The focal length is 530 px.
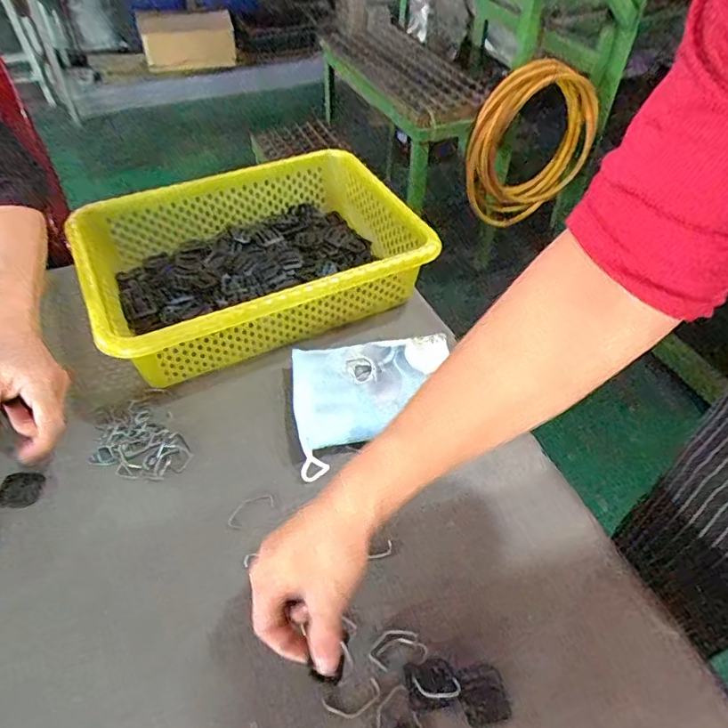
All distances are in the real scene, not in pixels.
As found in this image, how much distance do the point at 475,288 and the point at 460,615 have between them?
4.454 ft

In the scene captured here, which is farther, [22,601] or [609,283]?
[22,601]

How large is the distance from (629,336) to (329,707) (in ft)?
0.996

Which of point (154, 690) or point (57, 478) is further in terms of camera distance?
point (57, 478)

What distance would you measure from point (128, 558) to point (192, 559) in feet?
0.169

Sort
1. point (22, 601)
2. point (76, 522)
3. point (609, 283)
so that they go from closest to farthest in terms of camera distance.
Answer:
point (609, 283) → point (22, 601) → point (76, 522)

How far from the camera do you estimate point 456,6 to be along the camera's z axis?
198.8cm

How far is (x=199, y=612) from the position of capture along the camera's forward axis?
0.395 m

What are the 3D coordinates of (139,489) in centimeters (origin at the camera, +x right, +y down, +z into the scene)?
(-19.7, 11.0, 46.4)

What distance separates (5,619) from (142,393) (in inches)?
8.44

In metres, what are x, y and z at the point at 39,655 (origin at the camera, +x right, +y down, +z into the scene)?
(-0.231, 0.208, 0.377)

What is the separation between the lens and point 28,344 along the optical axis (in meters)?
0.465

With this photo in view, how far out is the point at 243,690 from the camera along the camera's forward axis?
1.183 feet

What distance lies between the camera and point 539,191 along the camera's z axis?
1443 mm

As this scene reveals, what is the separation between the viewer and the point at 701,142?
225mm

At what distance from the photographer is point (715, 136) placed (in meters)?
0.219

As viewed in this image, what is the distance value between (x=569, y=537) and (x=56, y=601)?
0.405 meters

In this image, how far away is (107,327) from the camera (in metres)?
0.460

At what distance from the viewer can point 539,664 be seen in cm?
37.1

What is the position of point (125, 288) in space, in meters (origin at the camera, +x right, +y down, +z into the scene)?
(-0.272, -0.086, 0.605)

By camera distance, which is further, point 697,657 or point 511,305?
point 697,657

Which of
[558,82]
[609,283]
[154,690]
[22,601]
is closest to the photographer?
[609,283]

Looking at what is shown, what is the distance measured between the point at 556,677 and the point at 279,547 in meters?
0.215
